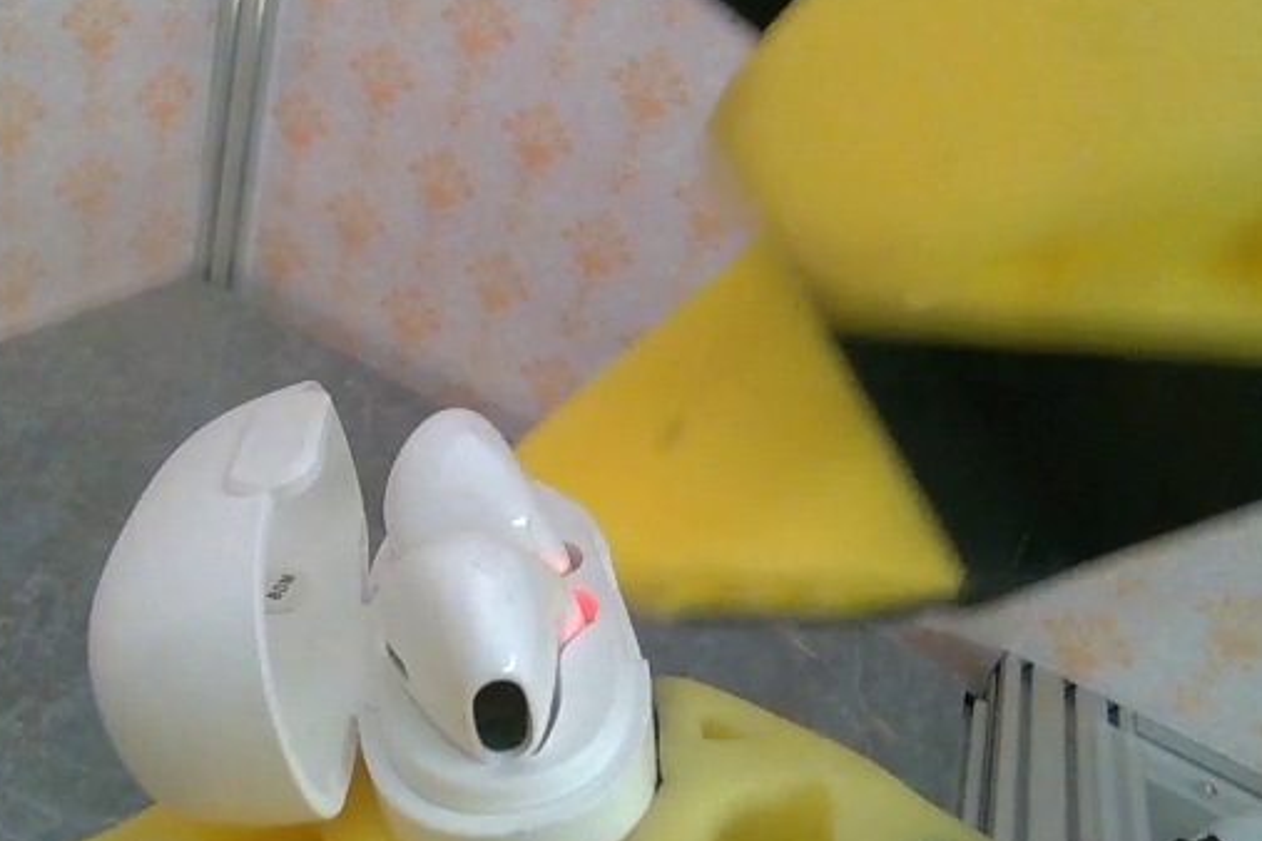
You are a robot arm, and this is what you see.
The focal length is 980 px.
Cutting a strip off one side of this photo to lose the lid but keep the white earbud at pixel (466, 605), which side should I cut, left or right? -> Left.
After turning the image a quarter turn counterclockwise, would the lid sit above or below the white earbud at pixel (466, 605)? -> Below.
